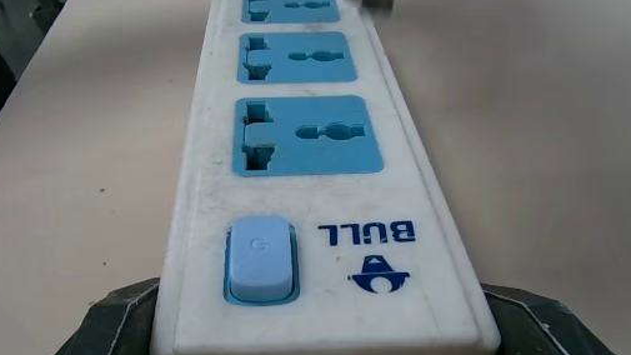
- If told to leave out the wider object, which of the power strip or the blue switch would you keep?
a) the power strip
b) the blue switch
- b
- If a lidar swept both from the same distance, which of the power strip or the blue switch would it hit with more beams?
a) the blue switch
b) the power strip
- b
